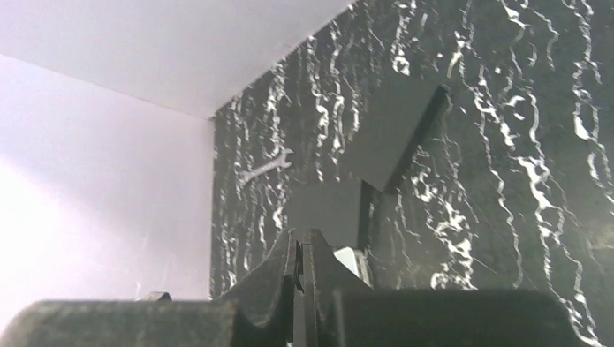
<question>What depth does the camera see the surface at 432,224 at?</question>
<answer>0.487 m</answer>
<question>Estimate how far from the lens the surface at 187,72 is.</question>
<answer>0.883 m</answer>
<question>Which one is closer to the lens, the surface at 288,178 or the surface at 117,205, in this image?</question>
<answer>The surface at 288,178</answer>
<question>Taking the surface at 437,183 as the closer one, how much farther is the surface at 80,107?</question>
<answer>0.365 m</answer>
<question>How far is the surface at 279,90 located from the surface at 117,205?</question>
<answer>0.443 m</answer>
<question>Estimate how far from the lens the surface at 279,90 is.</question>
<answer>0.817 m</answer>
